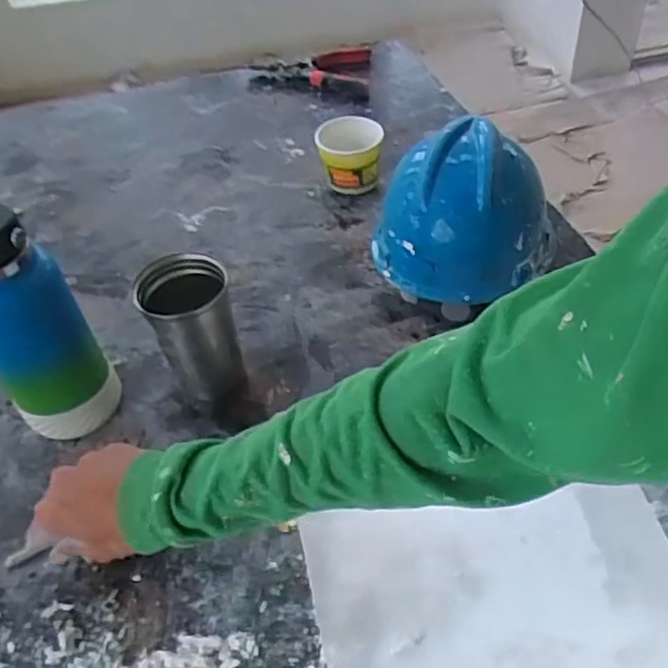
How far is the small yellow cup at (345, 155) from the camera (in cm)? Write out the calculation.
Edge pixels: (349, 115), (349, 195)
Actual size ≈ 11.3 cm
Apparent size = 195 − 115 = 80 px
Focal length ≈ 660 px
Distance from the camera = focal length × actual size ÷ apparent size = 660 × 11.3 ÷ 80 = 93.2 cm
